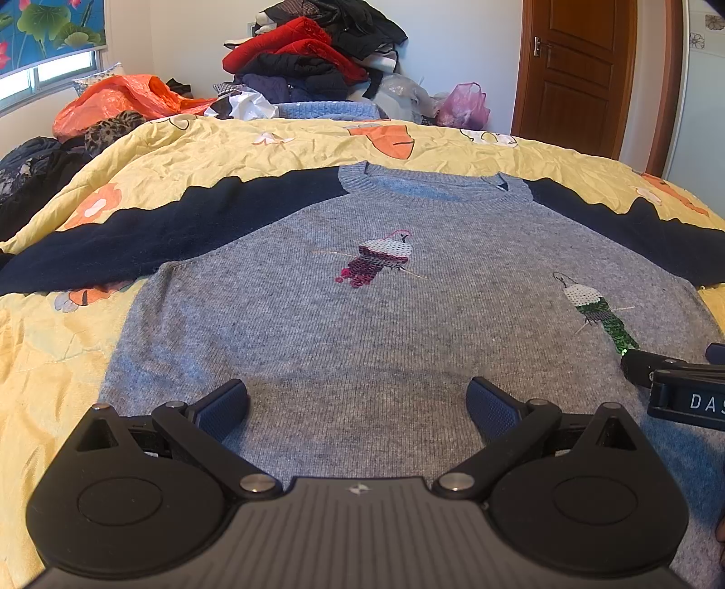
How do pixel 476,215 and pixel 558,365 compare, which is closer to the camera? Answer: pixel 558,365
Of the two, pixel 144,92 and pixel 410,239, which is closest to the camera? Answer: pixel 410,239
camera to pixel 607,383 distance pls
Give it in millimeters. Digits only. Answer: 137
